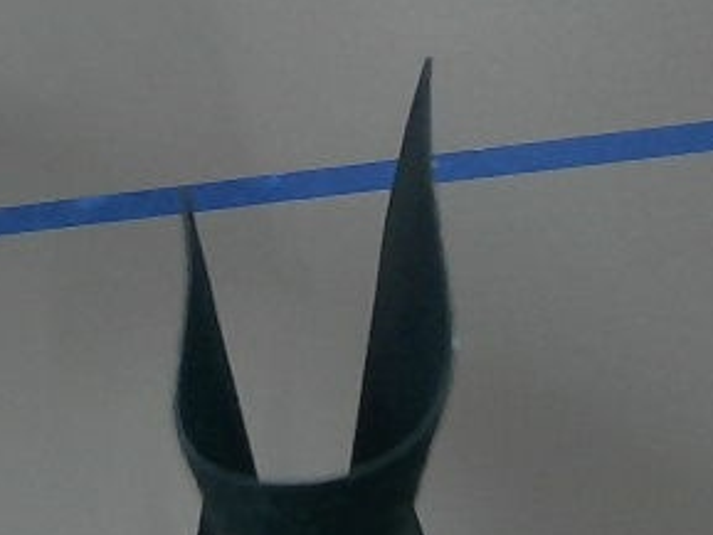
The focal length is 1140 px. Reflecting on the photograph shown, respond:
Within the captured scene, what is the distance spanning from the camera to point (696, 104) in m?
0.391

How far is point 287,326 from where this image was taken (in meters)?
0.403

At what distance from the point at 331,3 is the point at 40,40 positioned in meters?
0.105

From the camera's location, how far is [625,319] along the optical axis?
400 mm

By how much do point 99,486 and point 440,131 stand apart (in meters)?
0.175

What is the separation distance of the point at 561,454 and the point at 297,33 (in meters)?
0.170

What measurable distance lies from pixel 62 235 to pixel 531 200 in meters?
0.164

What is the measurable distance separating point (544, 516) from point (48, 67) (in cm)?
23.2

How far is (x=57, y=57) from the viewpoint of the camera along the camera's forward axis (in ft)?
1.291

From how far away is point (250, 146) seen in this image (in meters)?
0.396

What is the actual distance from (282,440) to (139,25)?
15.5 cm

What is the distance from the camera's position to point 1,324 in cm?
40.5

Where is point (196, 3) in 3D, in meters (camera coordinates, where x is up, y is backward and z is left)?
(0.093, -0.390, 0.056)

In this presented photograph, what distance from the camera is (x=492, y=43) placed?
39.0cm

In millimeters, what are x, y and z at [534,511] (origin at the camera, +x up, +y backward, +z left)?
(-82, -408, -59)

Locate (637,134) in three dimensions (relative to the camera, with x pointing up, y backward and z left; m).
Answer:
(0.045, -0.393, -0.093)

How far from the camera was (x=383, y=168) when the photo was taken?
1.299 ft

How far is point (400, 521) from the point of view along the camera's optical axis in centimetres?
10.9
